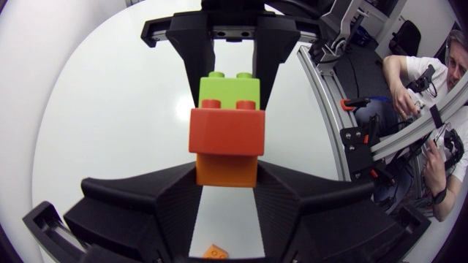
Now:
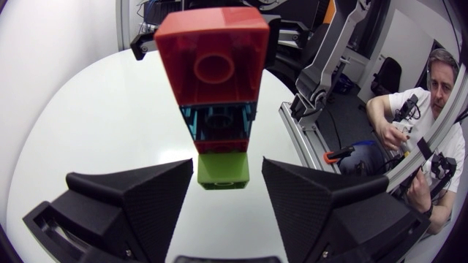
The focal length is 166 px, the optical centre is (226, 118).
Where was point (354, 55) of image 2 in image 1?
[373, 10]
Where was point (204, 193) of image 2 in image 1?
hidden
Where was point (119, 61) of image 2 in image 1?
[129, 17]
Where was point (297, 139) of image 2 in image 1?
[315, 82]
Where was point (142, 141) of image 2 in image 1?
[163, 87]
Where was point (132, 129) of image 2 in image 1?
[151, 77]
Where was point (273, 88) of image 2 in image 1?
hidden
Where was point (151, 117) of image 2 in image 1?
[170, 63]
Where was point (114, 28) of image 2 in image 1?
out of view
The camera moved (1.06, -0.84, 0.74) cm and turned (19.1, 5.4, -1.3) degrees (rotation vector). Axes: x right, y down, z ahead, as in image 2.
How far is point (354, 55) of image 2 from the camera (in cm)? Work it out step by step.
Match in image 1: (373, 10)
Lens distortion: too large to triangulate
Depth ≈ 220.6 cm
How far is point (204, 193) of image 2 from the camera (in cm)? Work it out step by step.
Match in image 1: hidden, so can't triangulate
Depth ≈ 29.2 cm
